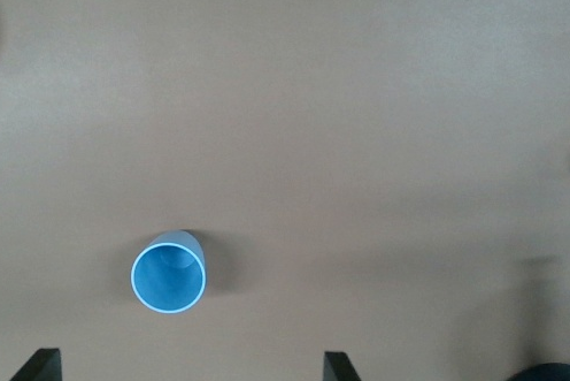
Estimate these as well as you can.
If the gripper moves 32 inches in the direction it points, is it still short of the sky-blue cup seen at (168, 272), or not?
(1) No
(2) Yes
1
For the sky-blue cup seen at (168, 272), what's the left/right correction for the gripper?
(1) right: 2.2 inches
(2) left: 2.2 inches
2
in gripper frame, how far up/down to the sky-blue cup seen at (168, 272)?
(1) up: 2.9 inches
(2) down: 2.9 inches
2
